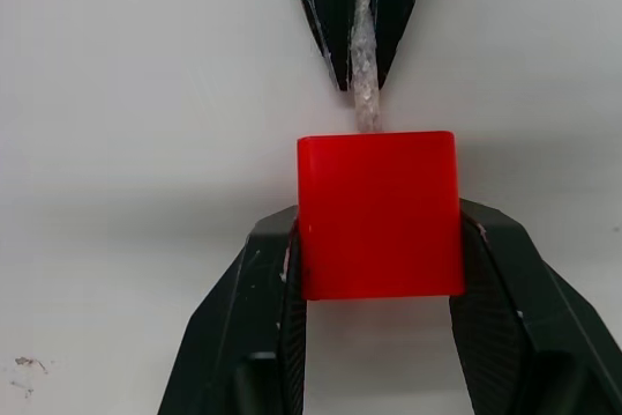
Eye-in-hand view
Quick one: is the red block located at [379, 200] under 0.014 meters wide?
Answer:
Nope.
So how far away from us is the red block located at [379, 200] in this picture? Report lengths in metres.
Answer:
0.079 meters.
